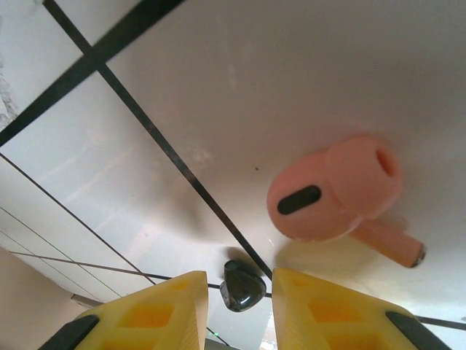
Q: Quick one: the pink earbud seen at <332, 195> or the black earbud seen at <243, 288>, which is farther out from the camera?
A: Farther: the black earbud
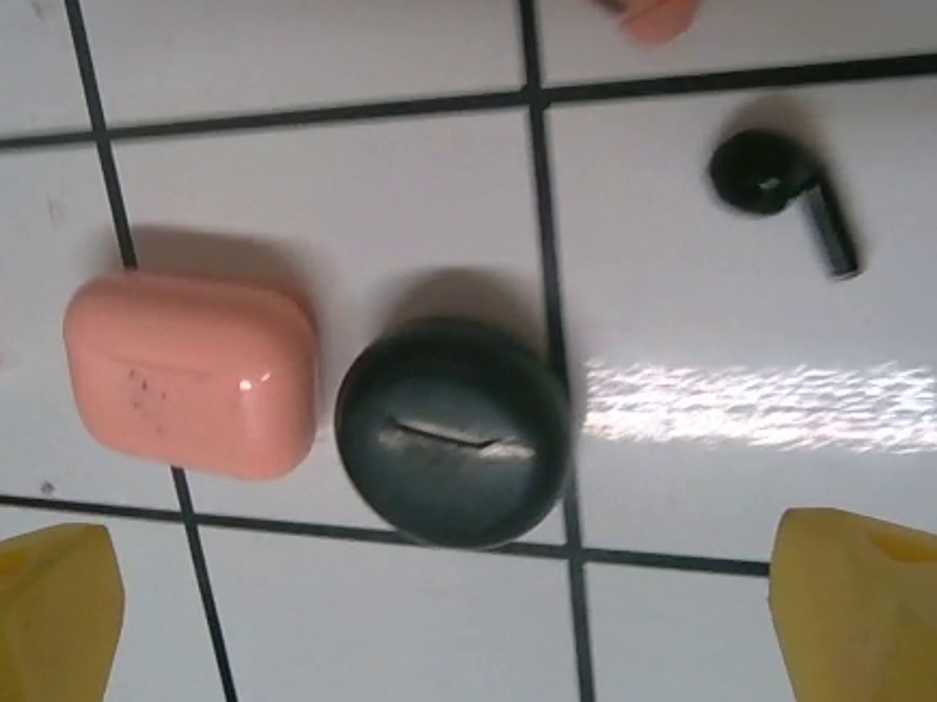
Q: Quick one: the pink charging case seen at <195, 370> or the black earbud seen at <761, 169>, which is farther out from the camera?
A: Farther: the pink charging case
